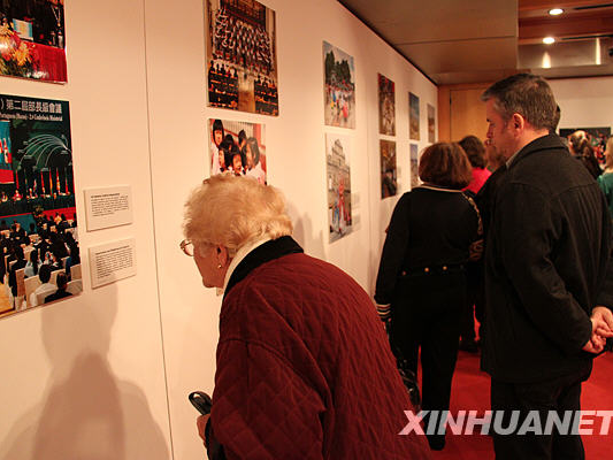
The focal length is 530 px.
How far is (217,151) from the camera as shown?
7.40 feet

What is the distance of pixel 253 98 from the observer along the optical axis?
2522mm

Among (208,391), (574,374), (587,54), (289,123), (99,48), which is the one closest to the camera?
(99,48)

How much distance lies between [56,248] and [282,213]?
648mm

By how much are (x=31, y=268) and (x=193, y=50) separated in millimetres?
1101

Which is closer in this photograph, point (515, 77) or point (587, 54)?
point (515, 77)

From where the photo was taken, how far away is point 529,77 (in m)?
2.05

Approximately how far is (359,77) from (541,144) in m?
2.58

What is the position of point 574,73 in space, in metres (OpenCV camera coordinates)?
(4.71, -2.76, 9.25)

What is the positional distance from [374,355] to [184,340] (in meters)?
1.08

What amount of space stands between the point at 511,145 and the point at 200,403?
150 centimetres

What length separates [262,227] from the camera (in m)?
1.36

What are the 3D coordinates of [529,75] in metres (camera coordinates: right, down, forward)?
(0.88, -0.61, 2.08)

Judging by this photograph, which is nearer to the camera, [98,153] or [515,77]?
[98,153]

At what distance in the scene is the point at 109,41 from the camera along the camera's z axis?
1665mm

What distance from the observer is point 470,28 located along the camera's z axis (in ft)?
16.0

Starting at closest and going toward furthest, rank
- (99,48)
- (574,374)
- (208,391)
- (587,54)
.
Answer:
(99,48), (574,374), (208,391), (587,54)

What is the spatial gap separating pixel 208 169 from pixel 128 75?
561 millimetres

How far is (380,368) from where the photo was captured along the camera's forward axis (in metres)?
1.29

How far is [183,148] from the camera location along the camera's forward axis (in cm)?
205

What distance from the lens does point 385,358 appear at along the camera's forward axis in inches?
52.0

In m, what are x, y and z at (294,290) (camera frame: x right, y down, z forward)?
(-0.03, 0.14, 1.20)
